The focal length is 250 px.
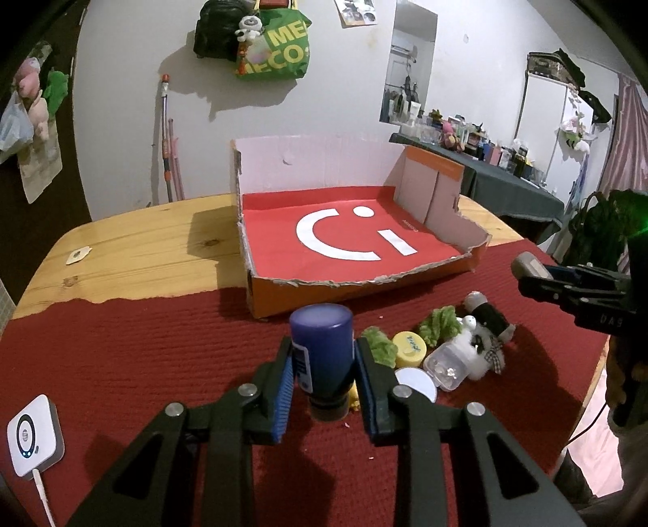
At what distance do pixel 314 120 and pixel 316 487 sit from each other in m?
1.43

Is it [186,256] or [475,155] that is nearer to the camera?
[186,256]

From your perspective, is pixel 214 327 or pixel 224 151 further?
pixel 224 151

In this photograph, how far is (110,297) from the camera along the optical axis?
20.9 centimetres

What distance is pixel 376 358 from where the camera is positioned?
161mm

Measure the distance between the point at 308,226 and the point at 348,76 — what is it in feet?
4.02

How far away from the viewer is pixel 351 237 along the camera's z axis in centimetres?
32.2

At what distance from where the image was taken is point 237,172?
21.6cm

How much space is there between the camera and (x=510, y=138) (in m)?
1.40

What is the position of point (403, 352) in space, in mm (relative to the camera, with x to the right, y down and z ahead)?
(62, 54, 182)

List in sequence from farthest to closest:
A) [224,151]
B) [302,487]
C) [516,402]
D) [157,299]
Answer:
[224,151], [157,299], [516,402], [302,487]

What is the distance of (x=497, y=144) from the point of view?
138.7 centimetres

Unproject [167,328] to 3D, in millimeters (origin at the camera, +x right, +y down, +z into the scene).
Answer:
(-141, 42, 191)

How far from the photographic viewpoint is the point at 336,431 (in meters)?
0.14

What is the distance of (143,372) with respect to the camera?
155 millimetres

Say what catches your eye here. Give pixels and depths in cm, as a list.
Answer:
- dark blue bottle (324, 357): 9.5 cm

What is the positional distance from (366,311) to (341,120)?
4.318ft

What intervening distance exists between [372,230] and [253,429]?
1.037 feet
